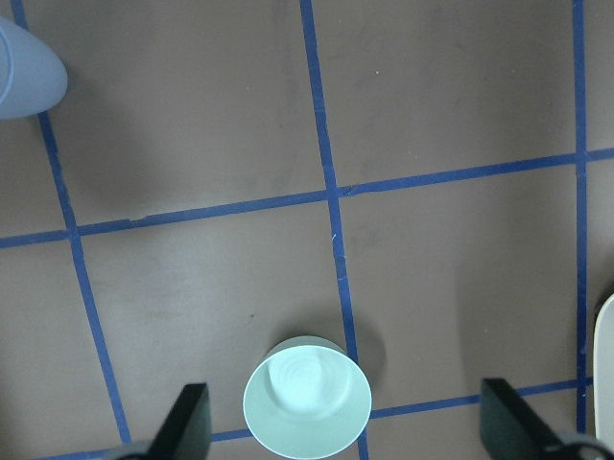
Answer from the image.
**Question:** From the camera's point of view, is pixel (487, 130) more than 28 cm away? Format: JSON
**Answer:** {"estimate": true}

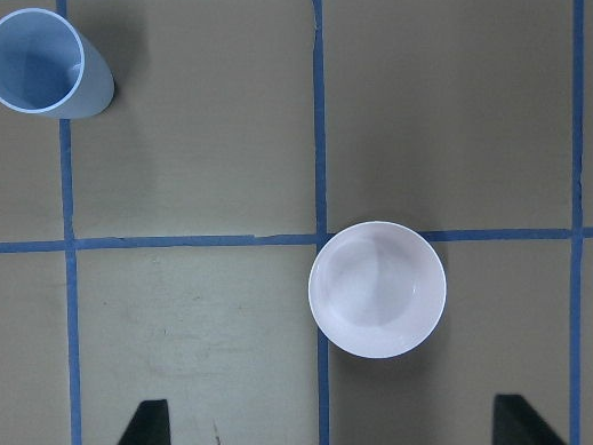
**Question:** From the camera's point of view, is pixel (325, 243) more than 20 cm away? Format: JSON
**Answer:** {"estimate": true}

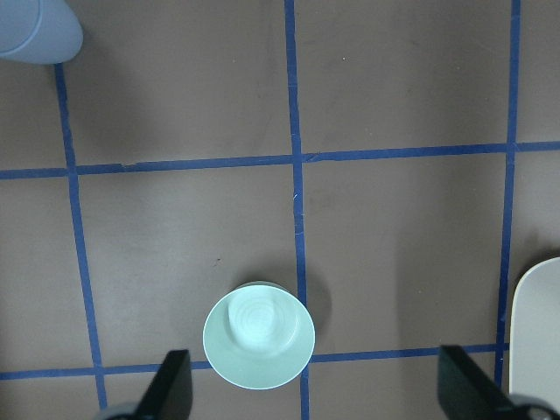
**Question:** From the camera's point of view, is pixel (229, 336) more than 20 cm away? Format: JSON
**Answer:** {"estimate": true}

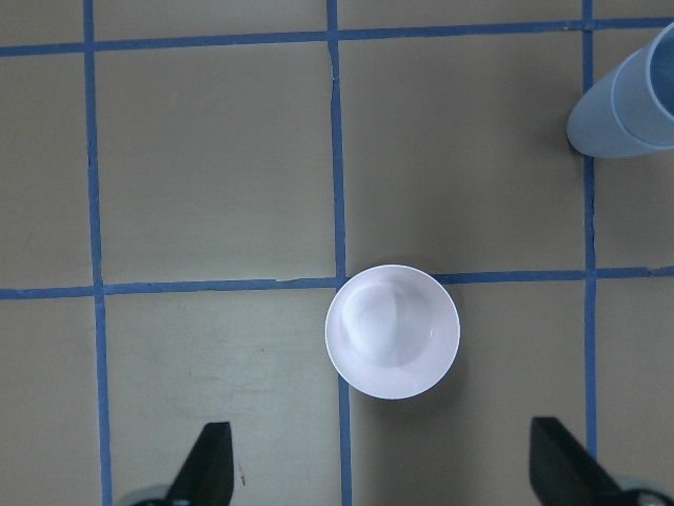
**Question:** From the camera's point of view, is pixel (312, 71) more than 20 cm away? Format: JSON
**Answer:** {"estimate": true}

